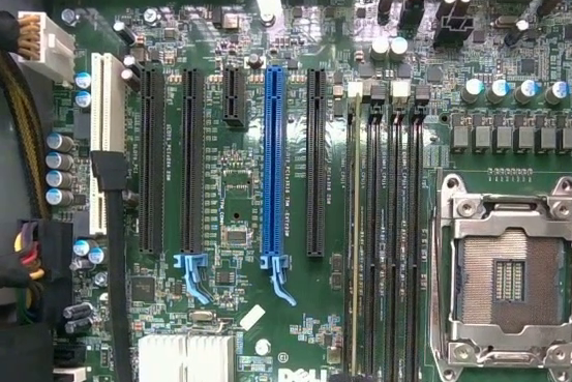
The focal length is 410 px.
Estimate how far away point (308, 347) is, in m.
0.20
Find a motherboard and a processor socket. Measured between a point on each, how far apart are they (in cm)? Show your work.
Motherboard: pixel (238, 196), depth ≈ 20.3 cm
Processor socket: pixel (507, 278), depth ≈ 19.8 cm
Offset in the image plane ≈ 13.8 cm
Depth offset = 20.3 - 19.8 = 0.5 cm
Straight-line distance = sqrt(offset in the image plane^2 + depth offset^2) = sqrt(13.8^2 + 0.5^2) = 13.8 cm
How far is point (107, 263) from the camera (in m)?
0.21
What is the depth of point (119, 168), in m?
0.19
